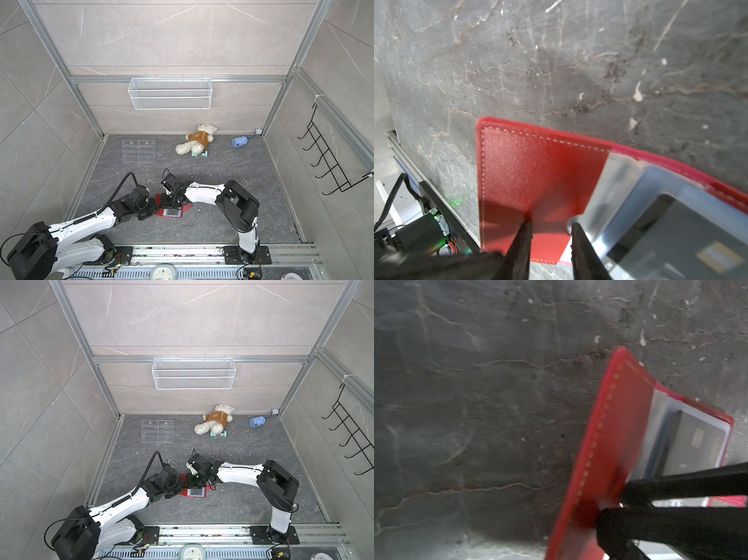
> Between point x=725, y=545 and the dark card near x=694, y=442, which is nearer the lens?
point x=725, y=545
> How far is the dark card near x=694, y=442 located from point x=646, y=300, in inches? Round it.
3
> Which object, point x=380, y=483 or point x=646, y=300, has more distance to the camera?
point x=646, y=300
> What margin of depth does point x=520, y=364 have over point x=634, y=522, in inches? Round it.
1
